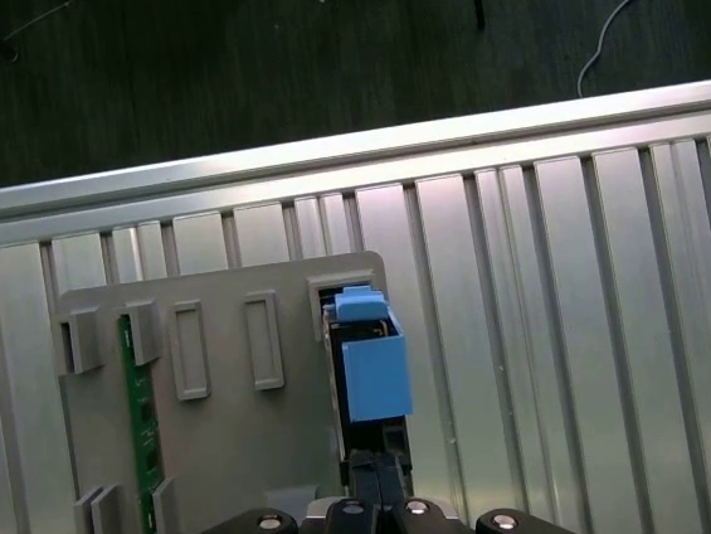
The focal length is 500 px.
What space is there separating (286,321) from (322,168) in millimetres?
102

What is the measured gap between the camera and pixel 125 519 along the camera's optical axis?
0.985ft

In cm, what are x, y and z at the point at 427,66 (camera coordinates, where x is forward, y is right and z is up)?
(115.9, 16.8, 47.0)

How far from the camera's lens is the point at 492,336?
0.33m

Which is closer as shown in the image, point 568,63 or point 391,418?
point 391,418

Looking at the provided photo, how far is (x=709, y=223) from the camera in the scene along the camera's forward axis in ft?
1.09

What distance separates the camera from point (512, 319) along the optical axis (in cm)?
32.7

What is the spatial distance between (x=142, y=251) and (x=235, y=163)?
0.08 metres

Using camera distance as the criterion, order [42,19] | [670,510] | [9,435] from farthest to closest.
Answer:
[42,19] > [670,510] > [9,435]

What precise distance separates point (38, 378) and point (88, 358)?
0.05 metres

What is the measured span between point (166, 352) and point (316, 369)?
0.09 m

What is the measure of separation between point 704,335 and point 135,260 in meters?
0.38

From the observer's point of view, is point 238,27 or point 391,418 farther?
point 238,27

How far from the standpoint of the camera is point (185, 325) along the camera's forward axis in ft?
0.99

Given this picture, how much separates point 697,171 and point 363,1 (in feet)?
3.31

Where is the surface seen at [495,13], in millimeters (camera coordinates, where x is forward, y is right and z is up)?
(1175, 332, 603)

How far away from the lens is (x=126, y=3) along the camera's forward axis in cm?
111.5

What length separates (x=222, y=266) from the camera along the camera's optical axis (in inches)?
12.47

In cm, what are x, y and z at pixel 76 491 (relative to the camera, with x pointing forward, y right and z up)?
(31.1, -17.8, -14.3)

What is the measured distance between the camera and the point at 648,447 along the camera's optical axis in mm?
330

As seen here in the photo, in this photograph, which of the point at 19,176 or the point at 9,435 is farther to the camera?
the point at 19,176

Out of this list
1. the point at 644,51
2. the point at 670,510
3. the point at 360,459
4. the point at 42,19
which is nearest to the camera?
the point at 360,459

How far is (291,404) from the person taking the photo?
310 millimetres
